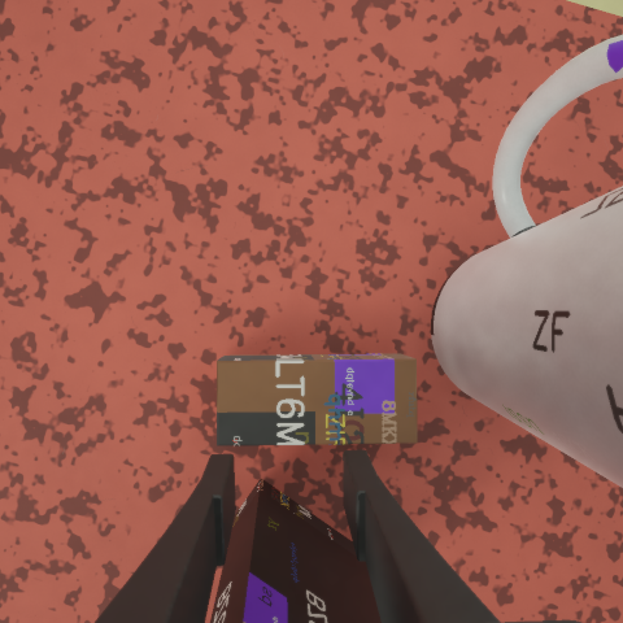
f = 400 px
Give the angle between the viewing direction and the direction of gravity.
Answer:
4°.
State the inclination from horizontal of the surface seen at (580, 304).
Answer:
86°.
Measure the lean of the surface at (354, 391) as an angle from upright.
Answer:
90°.
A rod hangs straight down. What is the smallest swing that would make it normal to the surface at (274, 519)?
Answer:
90°.
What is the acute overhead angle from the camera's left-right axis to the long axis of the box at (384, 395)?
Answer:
0°.
